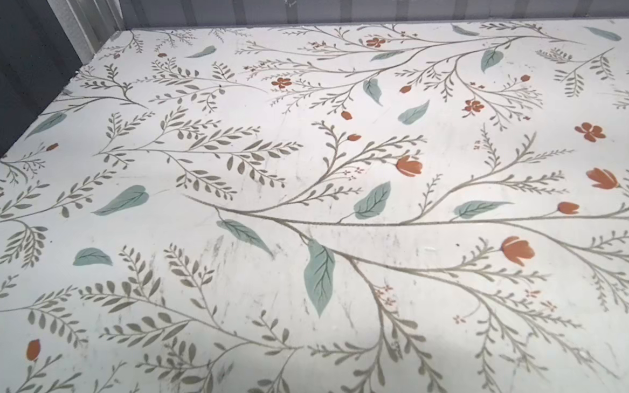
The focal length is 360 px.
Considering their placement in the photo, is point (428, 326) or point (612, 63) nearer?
point (428, 326)

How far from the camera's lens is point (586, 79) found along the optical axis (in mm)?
266

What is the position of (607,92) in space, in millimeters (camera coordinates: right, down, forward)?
(202, -66, 255)

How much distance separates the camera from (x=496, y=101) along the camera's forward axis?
0.257m

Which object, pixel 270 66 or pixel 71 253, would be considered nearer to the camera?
pixel 71 253

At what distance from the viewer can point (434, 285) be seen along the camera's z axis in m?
0.169

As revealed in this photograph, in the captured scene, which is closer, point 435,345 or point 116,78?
point 435,345

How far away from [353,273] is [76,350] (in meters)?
0.132

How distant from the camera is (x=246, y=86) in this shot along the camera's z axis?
0.295 m

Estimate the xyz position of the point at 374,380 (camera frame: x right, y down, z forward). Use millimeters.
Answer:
(25, 71, 143)

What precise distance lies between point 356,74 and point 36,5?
305 millimetres

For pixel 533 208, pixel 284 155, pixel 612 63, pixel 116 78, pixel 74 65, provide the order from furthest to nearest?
pixel 74 65 → pixel 116 78 → pixel 612 63 → pixel 284 155 → pixel 533 208

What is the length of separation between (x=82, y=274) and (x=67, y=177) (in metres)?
0.083

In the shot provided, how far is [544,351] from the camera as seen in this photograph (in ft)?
0.477

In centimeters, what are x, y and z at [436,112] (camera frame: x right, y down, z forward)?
(8.4, -5.3, 25.4)

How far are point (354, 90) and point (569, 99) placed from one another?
0.147 metres

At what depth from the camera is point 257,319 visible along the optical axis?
16.4 cm

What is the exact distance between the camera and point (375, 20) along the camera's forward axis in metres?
0.373

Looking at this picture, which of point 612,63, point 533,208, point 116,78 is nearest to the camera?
point 533,208

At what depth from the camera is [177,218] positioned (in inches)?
8.22

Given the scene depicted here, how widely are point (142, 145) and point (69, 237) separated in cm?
7.7

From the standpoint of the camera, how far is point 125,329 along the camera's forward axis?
0.165 meters
